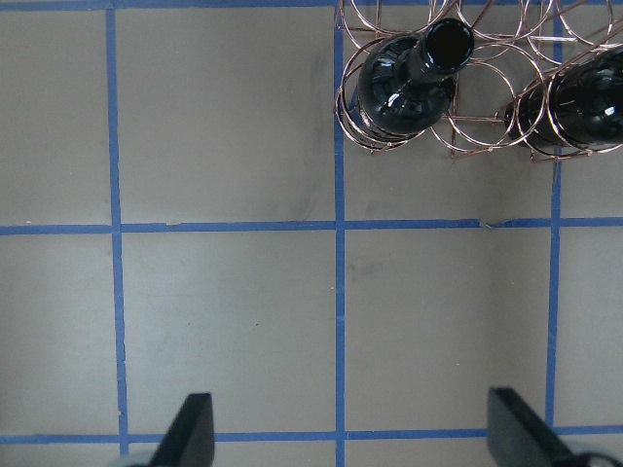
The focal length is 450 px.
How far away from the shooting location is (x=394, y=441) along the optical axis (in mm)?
509

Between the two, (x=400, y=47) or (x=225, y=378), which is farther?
(x=225, y=378)

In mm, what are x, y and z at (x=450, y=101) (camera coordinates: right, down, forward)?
(94, -92, 320)

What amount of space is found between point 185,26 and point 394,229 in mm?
311

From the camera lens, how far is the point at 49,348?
49.9 centimetres

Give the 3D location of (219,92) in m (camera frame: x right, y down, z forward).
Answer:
(-0.105, -0.148, 0.481)

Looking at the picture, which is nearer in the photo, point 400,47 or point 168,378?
point 400,47

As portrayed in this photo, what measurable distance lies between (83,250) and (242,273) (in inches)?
6.94

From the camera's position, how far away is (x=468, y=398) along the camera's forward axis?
1.660 feet

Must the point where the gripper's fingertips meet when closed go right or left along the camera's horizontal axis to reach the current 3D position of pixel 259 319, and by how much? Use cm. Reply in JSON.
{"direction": "left", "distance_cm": 7.5}

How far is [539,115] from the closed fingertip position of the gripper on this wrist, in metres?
0.320

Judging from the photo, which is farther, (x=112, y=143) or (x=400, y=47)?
(x=112, y=143)

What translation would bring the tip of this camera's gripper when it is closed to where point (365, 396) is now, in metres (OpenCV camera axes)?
(0.043, 0.126, 0.345)

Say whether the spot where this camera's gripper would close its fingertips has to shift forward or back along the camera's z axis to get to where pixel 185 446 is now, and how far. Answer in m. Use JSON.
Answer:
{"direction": "back", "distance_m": 0.046}

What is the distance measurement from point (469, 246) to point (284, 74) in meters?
0.274

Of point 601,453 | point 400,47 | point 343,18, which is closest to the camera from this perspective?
point 400,47

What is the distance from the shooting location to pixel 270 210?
1.609 feet

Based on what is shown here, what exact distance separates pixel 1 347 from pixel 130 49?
1.180 ft

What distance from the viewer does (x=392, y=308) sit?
49.9 cm

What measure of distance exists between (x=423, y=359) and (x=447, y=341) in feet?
0.109

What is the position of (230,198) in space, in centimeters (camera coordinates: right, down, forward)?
(-9.5, -3.4, 48.9)

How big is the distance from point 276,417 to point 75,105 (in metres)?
0.407

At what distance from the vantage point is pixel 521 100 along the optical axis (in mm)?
432

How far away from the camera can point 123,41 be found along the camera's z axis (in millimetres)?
477

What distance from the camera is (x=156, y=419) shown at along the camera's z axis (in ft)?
1.658

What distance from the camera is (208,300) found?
1.630ft

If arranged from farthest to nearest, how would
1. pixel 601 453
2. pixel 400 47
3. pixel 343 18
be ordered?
1. pixel 601 453
2. pixel 343 18
3. pixel 400 47
